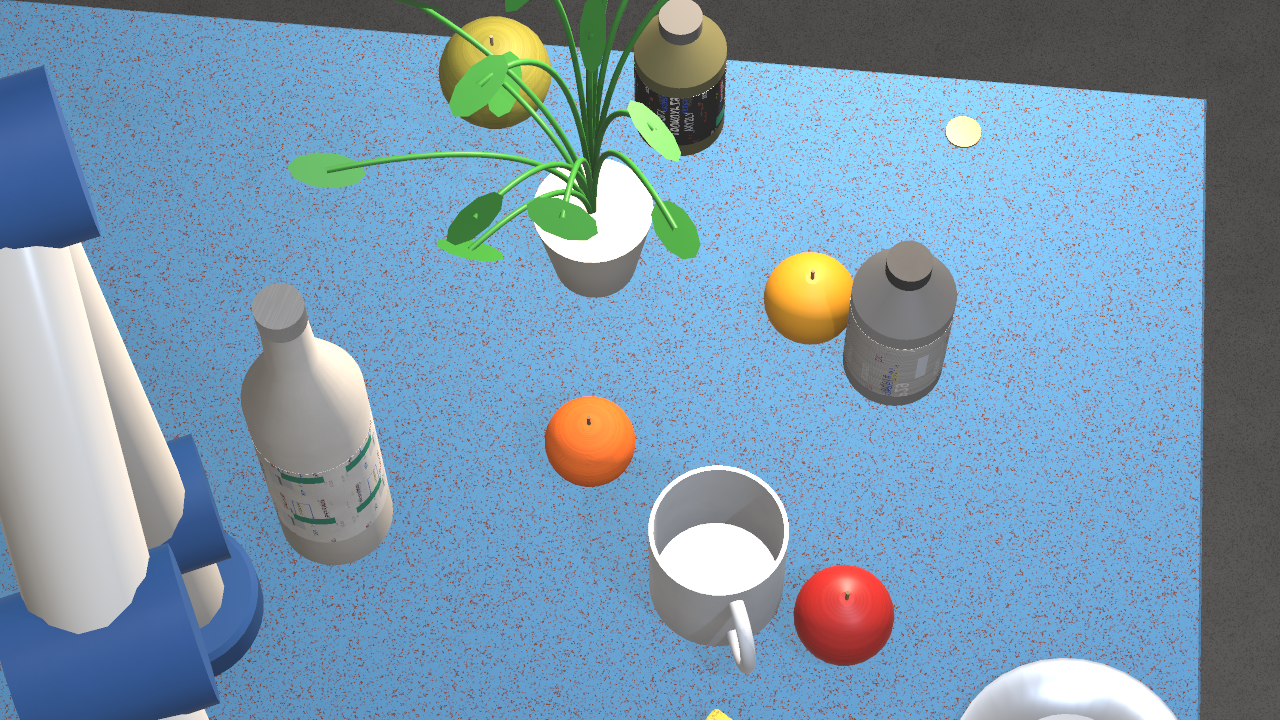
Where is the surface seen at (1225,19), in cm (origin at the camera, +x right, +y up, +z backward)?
(66.6, 38.8, -300.9)

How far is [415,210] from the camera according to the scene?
6.182 ft

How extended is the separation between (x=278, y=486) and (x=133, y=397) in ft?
0.908

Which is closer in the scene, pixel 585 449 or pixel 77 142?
pixel 585 449

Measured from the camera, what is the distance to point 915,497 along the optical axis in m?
1.782

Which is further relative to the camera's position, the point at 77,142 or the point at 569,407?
the point at 77,142

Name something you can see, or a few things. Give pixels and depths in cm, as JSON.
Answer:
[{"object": "bottle", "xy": [683, 74], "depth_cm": 181.6}]

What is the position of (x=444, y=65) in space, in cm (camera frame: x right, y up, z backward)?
(-13.8, 20.9, -187.2)

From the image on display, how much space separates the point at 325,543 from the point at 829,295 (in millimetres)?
376

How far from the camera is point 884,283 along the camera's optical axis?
67.47 inches

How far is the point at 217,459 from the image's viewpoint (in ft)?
5.902

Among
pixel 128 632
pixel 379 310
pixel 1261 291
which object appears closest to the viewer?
pixel 128 632

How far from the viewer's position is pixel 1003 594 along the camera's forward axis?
175.1 centimetres

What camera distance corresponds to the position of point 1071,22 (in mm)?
3009

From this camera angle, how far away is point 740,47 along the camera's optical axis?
2998mm

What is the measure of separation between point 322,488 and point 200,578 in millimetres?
96

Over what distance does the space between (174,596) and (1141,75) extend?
1.973 meters

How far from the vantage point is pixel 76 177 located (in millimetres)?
1137
